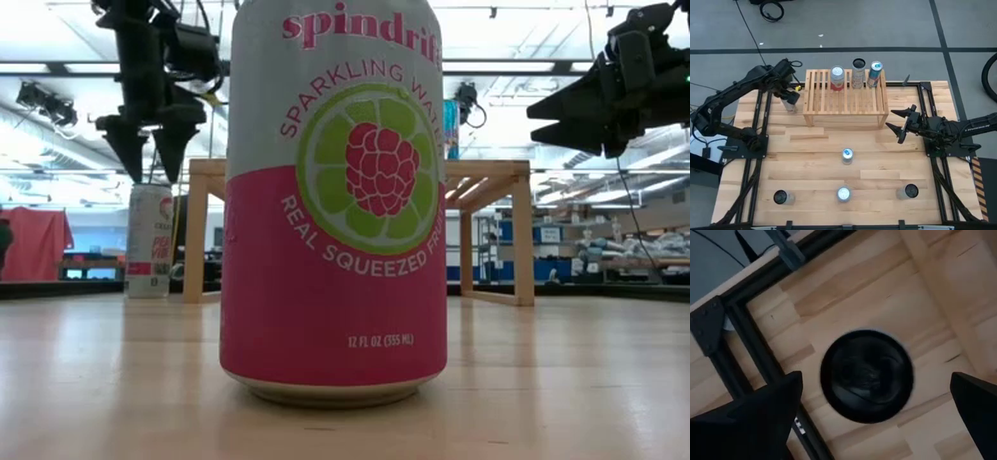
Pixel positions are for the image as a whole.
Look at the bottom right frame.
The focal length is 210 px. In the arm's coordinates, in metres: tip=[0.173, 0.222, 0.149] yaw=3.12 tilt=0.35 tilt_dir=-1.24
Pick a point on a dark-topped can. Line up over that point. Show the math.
Dark-topped can: pixel (867, 376)
Spot straight below the gripper: (880, 379)
Offset right in the image ≈ -0.007 m
Offset up in the image ≈ 0.002 m
Image right, in the arm's axes = (cos(yaw), sin(yaw)) = (cos(3.12), sin(3.12)) = (-1.000, 0.022)
Image up, in the arm's axes = (-sin(yaw), cos(yaw)) = (-0.022, -1.000)
Move = offset right × image right + offset up × image up = -0.007 × (-1.000, 0.022) + 0.002 × (-0.022, -1.000) = (0.007, -0.002) m
Goal = tip + move = (0.173, 0.222) + (0.007, -0.002) = (0.180, 0.220) m
Length of the move = √(0.007² + (-0.002)²) = 0.007 m
Lined up already (within 0.02 m)? 0.007 < 0.02, so yes
